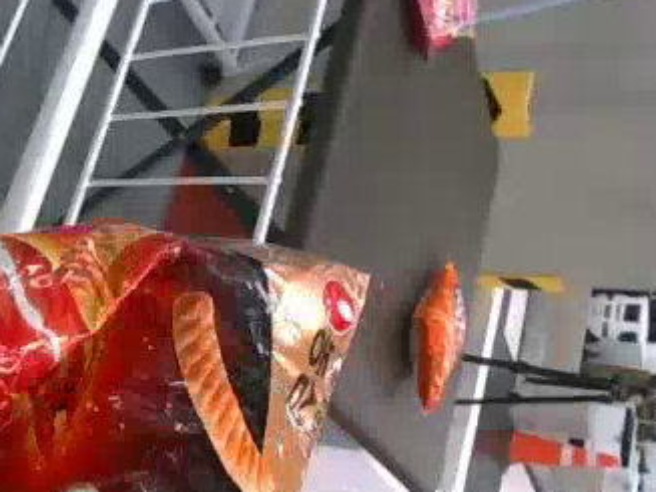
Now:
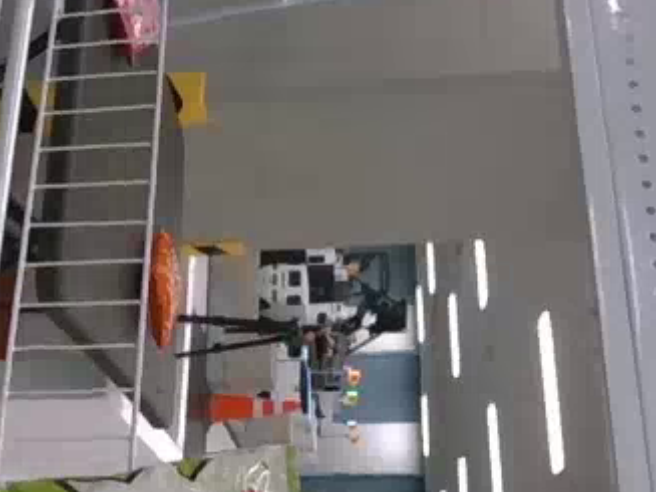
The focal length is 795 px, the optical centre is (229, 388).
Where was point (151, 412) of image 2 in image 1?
[409, 482]
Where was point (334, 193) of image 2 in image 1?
out of view
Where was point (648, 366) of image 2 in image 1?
out of view
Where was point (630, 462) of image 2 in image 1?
out of view
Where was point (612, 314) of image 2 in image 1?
out of view
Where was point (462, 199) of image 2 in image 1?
out of view
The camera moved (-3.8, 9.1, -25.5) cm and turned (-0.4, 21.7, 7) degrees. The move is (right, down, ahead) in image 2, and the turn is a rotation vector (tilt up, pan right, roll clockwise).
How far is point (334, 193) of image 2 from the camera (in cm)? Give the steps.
Match in image 1: out of view, so can't triangulate
Estimated depth ≈ 224.4 cm
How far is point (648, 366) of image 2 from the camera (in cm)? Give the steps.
Match in image 1: out of view, so can't triangulate
Estimated depth ≈ 38.8 cm
